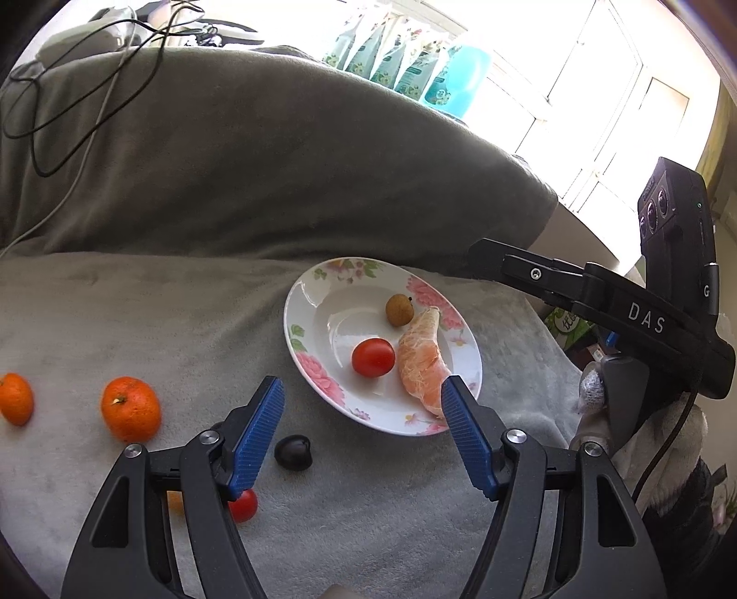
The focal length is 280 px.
> With a dark bar growing down from the image's top, would the dark small fruit located at (293,454) stay uncovered longer than the red tomato located at (372,358)?
yes
> If a text caption were centered exactly between the large orange located at (129,404) and the dark small fruit located at (293,454), on which side of the caption would the large orange located at (129,404) be: right or left?
left
> If a level laser beam moves downward across the image from its top, which of the dark small fruit located at (293,454) or the red tomato located at (372,358) does it cross first?
the red tomato
> Looking from the camera, on which side of the large orange located at (129,404) would you fail to find the red tomato located at (372,358), right or left?
left
